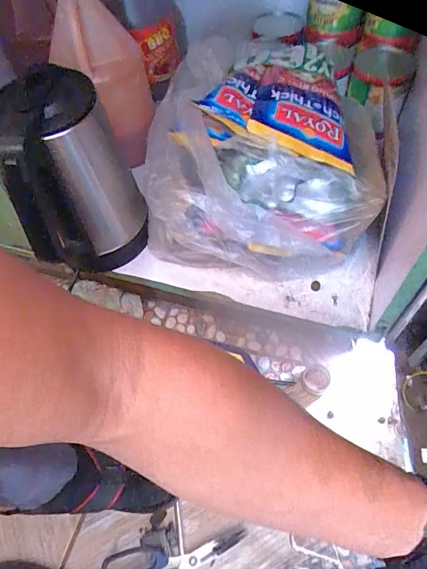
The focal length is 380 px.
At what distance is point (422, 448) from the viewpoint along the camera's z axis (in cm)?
44.4

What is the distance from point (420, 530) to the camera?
25.4 cm

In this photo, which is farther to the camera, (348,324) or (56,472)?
(348,324)

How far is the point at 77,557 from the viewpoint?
0.487 meters

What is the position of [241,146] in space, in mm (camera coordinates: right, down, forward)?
(36, -176, 492)

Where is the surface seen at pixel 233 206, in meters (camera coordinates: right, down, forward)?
(0.024, -0.095, 0.464)

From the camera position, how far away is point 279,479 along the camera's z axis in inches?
9.44

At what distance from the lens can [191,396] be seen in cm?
23.4

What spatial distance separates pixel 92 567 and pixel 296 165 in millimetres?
561

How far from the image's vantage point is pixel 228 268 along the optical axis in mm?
567

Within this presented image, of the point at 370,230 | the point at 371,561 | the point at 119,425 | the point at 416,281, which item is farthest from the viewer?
the point at 370,230

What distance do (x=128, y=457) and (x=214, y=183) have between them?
33.8 cm

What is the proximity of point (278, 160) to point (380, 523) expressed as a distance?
1.280ft

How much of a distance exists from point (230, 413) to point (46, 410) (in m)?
0.107

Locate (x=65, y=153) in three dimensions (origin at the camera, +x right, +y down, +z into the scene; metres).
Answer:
(-0.180, -0.159, 0.468)

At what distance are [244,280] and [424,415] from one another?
281 millimetres

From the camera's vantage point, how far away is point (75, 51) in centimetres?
63.4

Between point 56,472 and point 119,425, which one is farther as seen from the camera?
point 56,472

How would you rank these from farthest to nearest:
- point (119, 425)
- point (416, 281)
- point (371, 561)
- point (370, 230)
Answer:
1. point (370, 230)
2. point (371, 561)
3. point (416, 281)
4. point (119, 425)

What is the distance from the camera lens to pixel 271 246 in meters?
0.514

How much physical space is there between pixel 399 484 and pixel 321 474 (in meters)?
0.061

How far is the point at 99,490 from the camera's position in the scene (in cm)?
47.6
